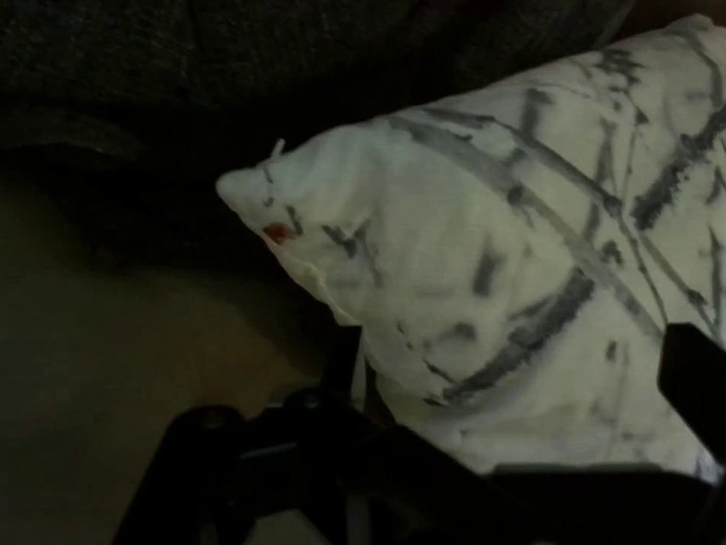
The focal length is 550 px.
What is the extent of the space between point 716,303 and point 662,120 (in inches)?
4.62

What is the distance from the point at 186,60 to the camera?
28.6 cm

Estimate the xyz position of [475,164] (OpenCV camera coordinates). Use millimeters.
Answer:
(56, -54, 272)

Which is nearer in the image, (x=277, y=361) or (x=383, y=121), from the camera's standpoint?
(x=383, y=121)

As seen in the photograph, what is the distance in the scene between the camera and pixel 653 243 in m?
0.301

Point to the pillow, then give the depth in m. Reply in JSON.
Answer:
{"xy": [513, 265], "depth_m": 0.272}

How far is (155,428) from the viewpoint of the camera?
32.6cm

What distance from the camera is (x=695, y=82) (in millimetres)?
353

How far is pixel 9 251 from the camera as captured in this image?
1.114 feet

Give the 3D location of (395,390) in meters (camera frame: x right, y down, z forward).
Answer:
(0.020, 0.069, 0.325)

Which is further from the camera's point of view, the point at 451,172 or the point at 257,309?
the point at 257,309

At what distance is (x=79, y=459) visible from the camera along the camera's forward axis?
296 mm

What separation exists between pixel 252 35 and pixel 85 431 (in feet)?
0.748

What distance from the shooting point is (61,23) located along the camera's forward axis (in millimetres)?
274

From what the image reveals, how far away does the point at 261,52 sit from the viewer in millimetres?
308

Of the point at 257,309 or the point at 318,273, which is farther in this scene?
the point at 257,309

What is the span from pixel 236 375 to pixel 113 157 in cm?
15.1

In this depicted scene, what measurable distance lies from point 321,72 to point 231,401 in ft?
0.685
